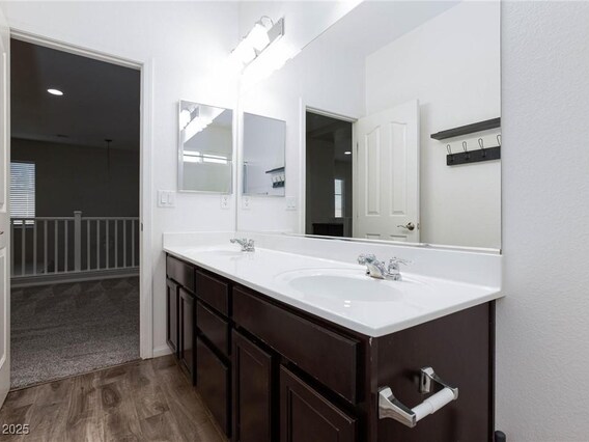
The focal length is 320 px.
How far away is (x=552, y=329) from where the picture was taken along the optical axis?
0.83 metres

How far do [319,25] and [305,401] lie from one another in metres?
1.82

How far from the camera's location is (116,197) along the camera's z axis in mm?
7240

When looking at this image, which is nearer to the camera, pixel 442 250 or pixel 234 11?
pixel 442 250

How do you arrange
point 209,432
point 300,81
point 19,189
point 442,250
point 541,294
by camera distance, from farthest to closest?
point 19,189 → point 300,81 → point 209,432 → point 442,250 → point 541,294

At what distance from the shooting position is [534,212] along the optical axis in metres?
0.87

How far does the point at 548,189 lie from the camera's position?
2.74 feet

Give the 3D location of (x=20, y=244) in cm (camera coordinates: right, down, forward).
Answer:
(-521, 44, 616)

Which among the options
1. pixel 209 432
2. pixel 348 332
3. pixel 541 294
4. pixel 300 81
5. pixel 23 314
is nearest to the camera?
pixel 348 332

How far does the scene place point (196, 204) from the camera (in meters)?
2.39

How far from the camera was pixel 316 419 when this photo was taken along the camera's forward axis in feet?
2.48

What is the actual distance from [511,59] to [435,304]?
2.48ft

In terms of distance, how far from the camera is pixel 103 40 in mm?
2063

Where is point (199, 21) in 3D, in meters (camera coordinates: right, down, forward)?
(-0.71, -1.50, 2.39)

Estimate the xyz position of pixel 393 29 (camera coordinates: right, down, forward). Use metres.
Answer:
(0.41, -0.79, 1.30)

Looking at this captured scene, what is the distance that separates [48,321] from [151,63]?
2.46 m

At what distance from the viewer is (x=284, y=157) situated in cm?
209

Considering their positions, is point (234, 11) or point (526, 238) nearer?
point (526, 238)

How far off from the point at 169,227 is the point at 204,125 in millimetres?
811

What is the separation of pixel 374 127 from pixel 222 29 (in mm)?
1803

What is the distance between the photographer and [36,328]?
9.00 ft

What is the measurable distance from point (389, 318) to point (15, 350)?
111 inches
